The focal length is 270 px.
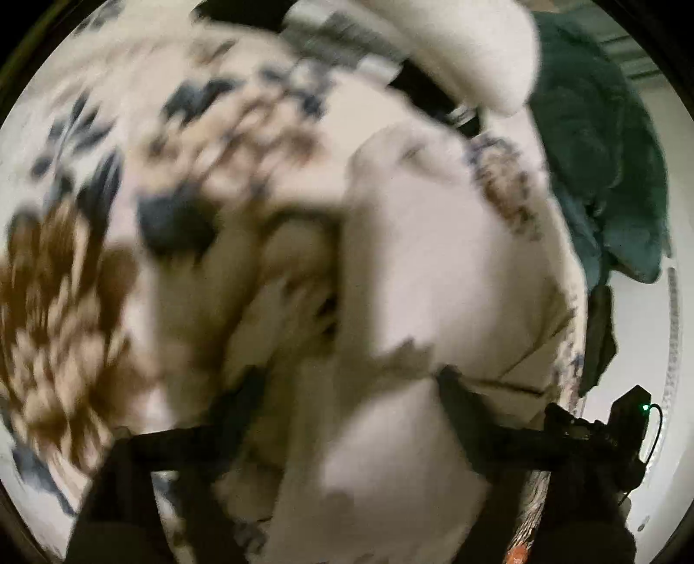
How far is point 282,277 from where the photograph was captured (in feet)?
0.413

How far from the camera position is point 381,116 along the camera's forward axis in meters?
0.160

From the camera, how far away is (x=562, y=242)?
0.319m

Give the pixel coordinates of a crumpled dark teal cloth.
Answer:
[607, 165]

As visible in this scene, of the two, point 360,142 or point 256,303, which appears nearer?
point 256,303

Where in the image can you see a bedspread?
(78, 278)

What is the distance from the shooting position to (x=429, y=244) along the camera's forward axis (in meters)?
0.170

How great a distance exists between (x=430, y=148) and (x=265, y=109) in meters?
0.130

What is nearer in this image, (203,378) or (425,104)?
(203,378)

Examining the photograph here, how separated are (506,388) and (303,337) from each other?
0.211 metres

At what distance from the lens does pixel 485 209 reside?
0.213m

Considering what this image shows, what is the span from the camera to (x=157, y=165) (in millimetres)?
93

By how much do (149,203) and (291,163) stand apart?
0.076 meters

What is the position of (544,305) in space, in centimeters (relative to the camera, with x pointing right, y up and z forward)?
(23.8, -1.5, 25.4)

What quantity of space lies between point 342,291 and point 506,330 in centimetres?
17.2

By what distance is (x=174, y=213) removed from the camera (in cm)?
9.9

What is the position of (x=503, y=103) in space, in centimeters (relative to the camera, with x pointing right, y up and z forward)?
(12.0, 14.4, 13.6)

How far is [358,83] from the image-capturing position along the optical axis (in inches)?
5.92
